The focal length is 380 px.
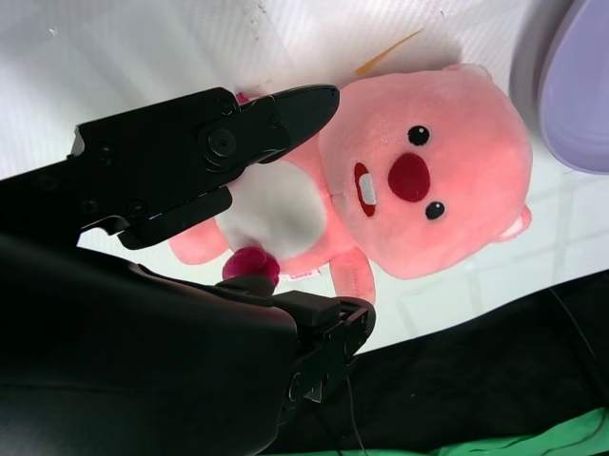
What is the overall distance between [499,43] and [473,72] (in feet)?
0.165

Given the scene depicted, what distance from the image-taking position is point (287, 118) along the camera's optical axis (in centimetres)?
9.9

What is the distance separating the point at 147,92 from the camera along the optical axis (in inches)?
8.92

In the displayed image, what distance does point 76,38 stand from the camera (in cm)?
20.1

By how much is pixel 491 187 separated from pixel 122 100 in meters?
0.217

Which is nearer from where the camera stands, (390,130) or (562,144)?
(390,130)

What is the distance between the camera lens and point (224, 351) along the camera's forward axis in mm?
71

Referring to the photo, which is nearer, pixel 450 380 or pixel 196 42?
pixel 196 42

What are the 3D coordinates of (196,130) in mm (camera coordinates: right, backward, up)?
(-24, -83, 22)

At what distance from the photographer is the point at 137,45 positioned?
20.6cm

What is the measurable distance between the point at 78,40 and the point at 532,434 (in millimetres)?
727

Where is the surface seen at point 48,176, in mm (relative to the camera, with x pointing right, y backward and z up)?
(-45, -65, 9)

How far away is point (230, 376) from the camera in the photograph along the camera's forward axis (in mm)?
72

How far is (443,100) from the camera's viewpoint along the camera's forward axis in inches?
7.15

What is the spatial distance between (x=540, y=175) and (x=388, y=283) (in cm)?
17.6

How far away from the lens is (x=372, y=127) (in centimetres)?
18.5

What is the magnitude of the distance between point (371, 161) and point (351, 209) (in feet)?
0.098

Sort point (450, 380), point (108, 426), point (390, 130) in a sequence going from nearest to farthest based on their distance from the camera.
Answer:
point (108, 426) < point (390, 130) < point (450, 380)

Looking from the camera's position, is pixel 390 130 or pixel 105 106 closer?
pixel 390 130

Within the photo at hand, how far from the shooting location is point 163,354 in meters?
0.063

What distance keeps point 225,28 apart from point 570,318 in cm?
71.1

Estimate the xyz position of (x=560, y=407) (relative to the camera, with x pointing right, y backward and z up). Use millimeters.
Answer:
(398, -581, -277)

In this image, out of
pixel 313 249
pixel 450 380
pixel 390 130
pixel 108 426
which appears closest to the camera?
pixel 108 426
